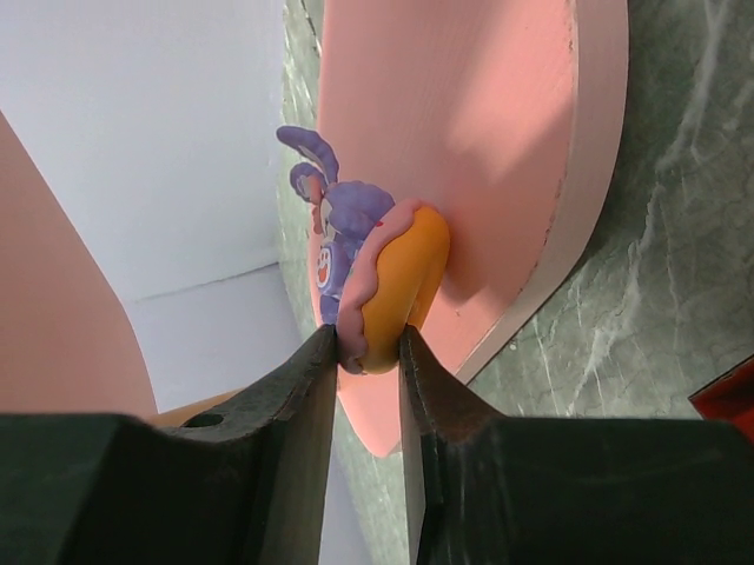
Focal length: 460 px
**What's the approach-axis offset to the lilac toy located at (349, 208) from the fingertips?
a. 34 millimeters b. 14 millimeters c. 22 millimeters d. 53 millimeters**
a

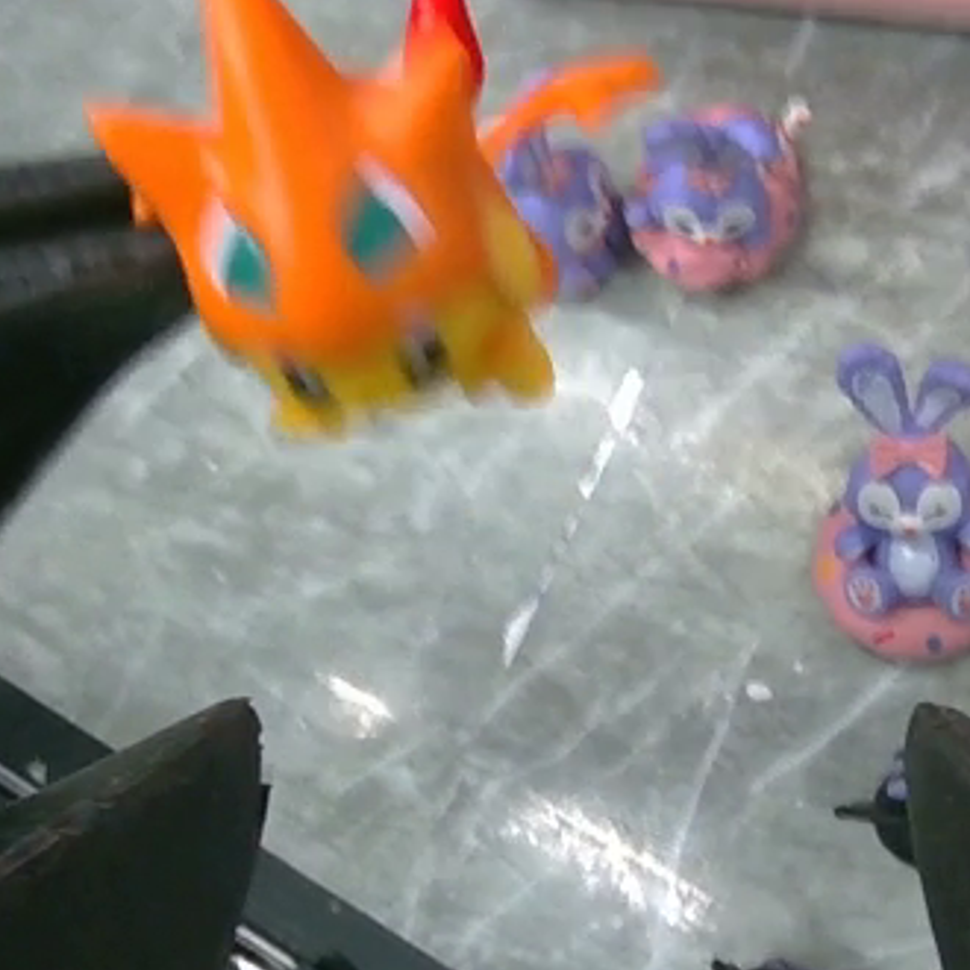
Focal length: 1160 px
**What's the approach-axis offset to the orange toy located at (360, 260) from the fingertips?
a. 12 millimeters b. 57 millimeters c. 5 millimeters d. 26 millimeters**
d

